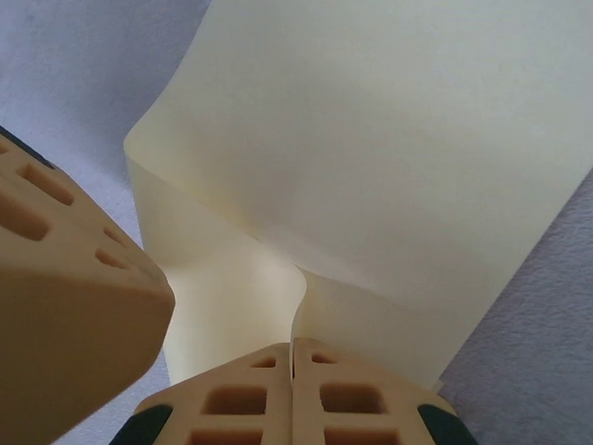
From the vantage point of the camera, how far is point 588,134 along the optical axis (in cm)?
7.0

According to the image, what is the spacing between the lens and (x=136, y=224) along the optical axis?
0.400 feet

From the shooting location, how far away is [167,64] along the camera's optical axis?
0.379ft

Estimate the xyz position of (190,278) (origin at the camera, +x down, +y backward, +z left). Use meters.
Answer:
(0.016, -0.111, 0.030)

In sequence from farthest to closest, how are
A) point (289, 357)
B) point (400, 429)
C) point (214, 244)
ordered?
point (214, 244) → point (289, 357) → point (400, 429)

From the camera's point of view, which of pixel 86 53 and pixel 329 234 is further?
pixel 86 53

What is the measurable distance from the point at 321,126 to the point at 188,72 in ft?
0.150

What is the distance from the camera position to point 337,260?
0.092m

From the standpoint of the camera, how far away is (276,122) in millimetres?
99

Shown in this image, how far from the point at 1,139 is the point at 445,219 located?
8.5cm

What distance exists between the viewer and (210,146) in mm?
108

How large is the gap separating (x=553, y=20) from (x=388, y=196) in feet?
0.145

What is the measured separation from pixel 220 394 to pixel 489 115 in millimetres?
74

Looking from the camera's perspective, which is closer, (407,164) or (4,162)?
(4,162)

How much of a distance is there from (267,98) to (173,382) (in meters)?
0.085

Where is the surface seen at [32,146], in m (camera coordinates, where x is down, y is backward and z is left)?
(-0.029, -0.147, 0.100)

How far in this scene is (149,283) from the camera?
0.060m

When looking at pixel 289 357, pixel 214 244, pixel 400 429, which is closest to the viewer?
pixel 400 429

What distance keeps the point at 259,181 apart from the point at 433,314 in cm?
5.2

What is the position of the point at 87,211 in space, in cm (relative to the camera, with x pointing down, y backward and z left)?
(-0.2, -7.0, 3.7)

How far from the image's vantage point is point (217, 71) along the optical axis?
4.21 inches

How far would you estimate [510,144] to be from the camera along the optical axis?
0.248 feet

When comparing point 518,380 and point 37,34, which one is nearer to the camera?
point 518,380
